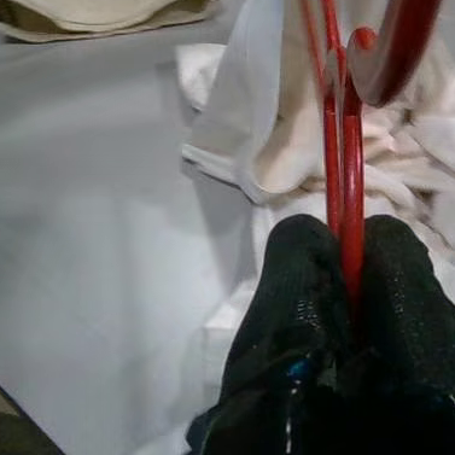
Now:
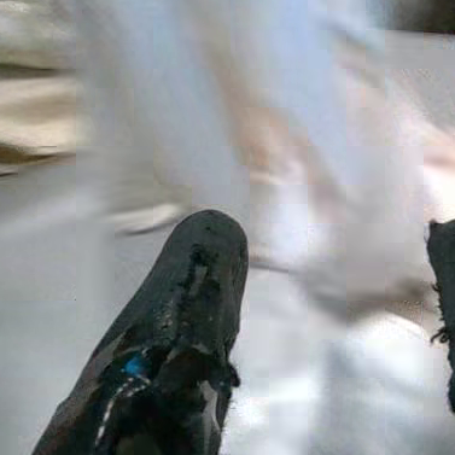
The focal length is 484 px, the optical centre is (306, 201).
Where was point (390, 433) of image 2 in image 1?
hidden
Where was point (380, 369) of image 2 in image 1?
hidden
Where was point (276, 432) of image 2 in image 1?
hidden
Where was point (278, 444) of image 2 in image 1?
hidden
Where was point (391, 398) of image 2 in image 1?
hidden
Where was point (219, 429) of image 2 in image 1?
on the gripper
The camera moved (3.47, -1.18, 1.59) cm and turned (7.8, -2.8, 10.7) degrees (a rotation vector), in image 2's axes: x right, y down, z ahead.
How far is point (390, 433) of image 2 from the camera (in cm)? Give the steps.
Match in image 1: hidden, so can't triangulate
Depth ≈ 17.1 cm
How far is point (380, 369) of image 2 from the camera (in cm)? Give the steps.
Match in image 1: hidden, so can't triangulate
Depth ≈ 19.4 cm
